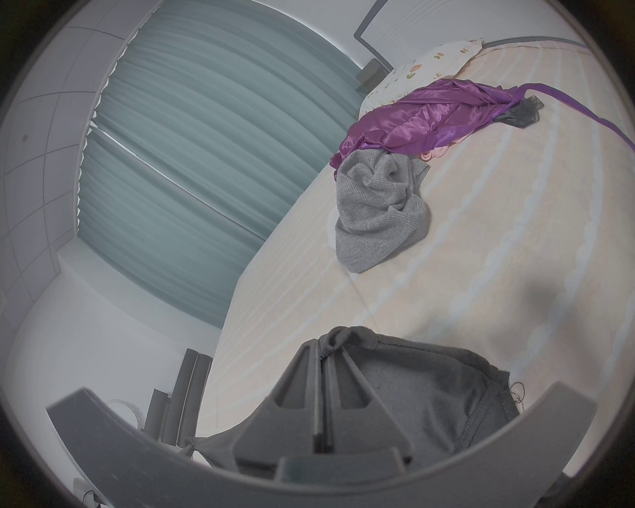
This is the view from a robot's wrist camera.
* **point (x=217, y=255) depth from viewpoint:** 158 cm
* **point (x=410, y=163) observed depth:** 26 cm
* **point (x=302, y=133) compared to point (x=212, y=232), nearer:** point (x=302, y=133)
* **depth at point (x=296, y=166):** 126 cm
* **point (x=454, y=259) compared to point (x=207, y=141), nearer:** point (x=454, y=259)
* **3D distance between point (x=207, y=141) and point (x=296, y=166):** 76 cm
